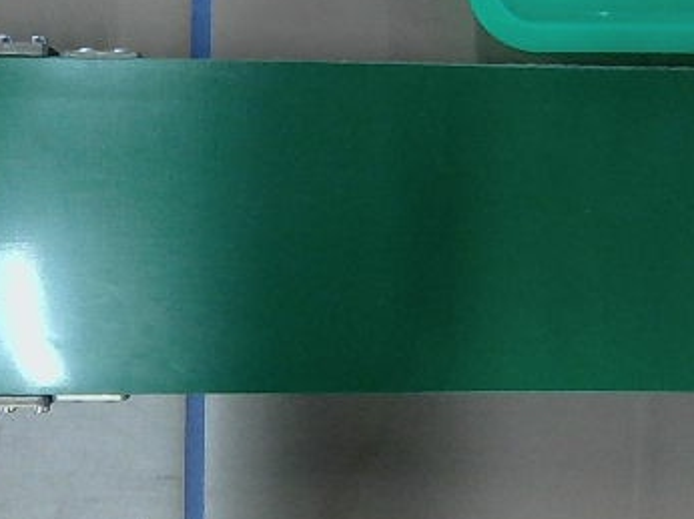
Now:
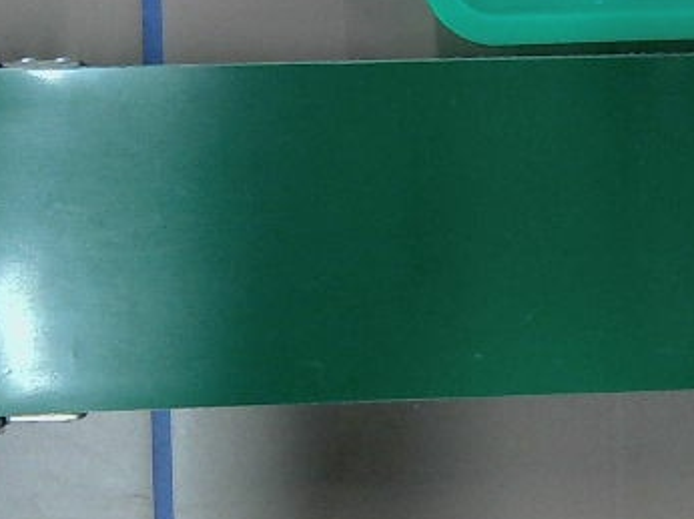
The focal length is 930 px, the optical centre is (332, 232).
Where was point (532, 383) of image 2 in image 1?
[561, 381]
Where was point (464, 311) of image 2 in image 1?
[498, 309]
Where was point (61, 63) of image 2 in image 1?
[117, 53]
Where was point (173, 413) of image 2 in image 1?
[207, 398]
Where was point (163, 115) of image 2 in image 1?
[215, 108]
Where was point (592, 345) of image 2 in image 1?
[621, 346]
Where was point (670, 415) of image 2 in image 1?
[688, 418]
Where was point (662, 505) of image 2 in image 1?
[677, 505]
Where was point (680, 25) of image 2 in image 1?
out of view
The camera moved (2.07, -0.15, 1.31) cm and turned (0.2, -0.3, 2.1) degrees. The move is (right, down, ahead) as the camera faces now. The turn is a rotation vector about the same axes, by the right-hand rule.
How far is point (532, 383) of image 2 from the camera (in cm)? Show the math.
In image 1: (561, 381)
Lens distortion: small
Corrected for the turn = (561, 381) rotated by (-0.2, 0.3, -2.1) degrees = (572, 376)
Shift in x = 572 - 532 = 40 px
Pixels from centre = 572 - 332 = 240 px
Depth = (focal length × move right - pixels from centre × move ahead) / shift = (930 × 2.07 - 240 × 1.31) / 40 = (1925.1 - 314.4) / 40 = 1610.7 / 40 = 40.3 cm
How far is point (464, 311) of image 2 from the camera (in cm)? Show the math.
In image 1: (498, 309)
Lens distortion: small
Corrected for the turn = (498, 309) rotated by (-0.2, 0.3, -2.1) degrees = (506, 306)
Shift in x = 506 - 464 = 42 px
Pixels from centre = 506 - 332 = 174 px
Depth = (focal length × move right - pixels from centre × move ahead) / shift = (930 × 2.07 - 174 × 1.31) / 42 = (1925.1 - 227.94) / 42 = 1697.16 / 42 = 40.4 cm
